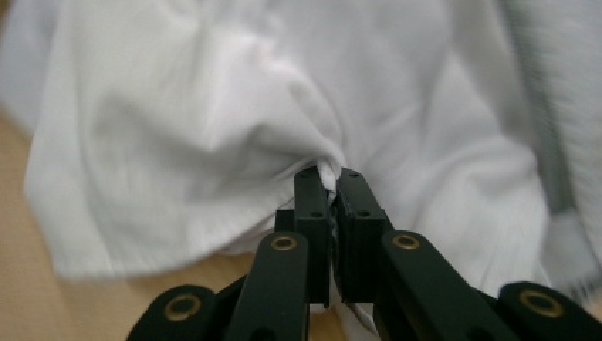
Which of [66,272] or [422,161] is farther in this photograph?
[422,161]

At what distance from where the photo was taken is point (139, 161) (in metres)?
0.108

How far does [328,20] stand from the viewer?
152 mm

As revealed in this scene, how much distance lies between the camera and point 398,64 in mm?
154

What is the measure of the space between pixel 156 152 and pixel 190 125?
1.7cm

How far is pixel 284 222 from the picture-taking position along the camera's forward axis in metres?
0.083

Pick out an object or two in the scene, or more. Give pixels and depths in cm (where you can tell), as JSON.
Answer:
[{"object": "grey zipper band", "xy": [544, 120]}, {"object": "white cloth", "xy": [215, 107], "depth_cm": 10.2}]

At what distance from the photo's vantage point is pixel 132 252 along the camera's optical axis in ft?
0.327

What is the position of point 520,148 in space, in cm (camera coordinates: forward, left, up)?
(15.1, -10.9, 1.1)

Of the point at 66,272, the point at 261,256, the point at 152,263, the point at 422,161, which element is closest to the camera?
the point at 261,256

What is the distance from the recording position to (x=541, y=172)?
5.76 inches

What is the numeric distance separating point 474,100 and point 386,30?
5.8 cm

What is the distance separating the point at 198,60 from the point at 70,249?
81 millimetres

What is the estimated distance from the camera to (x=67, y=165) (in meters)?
0.114

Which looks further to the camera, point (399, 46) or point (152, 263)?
point (399, 46)

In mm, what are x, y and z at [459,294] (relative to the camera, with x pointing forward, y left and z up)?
(52, -27, -21)

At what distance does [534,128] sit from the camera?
15.2 centimetres

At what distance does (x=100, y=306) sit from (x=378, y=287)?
0.373 ft
